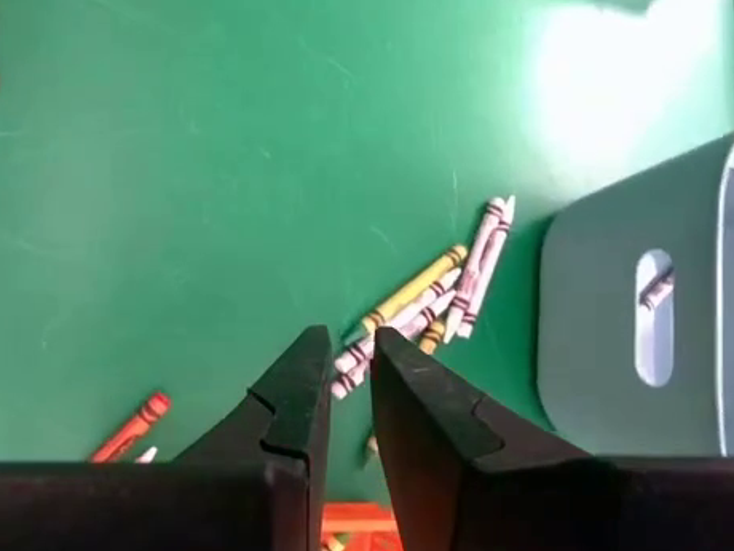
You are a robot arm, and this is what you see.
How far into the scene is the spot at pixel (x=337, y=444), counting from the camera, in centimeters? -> about 27.2 centimeters
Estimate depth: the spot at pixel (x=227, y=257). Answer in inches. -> about 9.9 inches
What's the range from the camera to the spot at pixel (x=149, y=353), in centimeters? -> about 23.3 centimeters
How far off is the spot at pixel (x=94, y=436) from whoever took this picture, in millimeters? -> about 221 millimeters
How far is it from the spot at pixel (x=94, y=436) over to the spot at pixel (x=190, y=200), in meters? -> about 0.118 meters
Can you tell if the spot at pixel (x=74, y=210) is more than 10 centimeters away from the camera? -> yes
